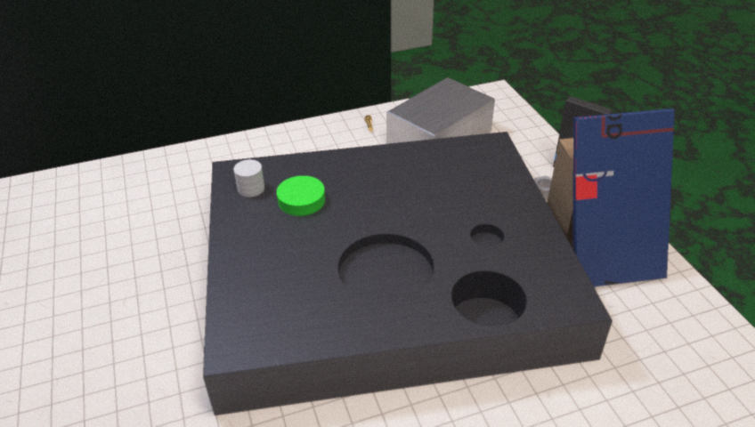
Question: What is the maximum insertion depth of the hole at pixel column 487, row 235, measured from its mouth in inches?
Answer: 0.3 inches

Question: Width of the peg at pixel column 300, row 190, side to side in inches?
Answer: 1.2 inches

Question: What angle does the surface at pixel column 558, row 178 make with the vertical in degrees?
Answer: 0 degrees

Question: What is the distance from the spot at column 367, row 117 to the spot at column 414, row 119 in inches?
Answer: 2.5 inches

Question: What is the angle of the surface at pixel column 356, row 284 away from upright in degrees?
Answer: 90 degrees

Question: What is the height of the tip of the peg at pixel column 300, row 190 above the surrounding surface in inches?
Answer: 0.3 inches

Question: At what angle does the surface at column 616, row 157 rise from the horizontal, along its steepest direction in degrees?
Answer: 65 degrees

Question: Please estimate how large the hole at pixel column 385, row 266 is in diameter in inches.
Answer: 2.1 inches

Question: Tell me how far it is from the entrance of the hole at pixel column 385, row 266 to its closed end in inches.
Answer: 0.3 inches

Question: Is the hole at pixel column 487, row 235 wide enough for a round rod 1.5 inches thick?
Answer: no

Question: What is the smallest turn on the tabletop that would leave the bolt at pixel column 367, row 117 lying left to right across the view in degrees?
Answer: 82 degrees

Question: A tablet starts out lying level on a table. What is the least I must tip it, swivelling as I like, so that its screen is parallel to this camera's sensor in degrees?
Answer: 50 degrees

